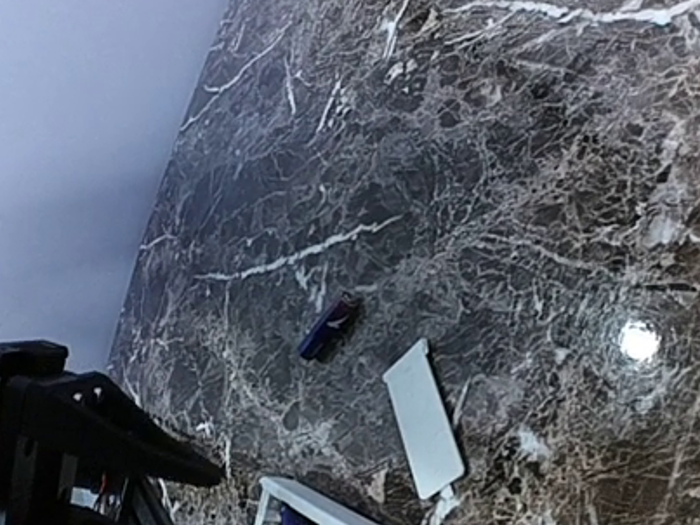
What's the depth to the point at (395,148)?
about 12.0 in
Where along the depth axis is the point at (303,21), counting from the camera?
about 19.1 in
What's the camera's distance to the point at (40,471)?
about 8.5 in
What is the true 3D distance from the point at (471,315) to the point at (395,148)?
about 4.5 in
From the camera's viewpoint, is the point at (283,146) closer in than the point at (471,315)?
no
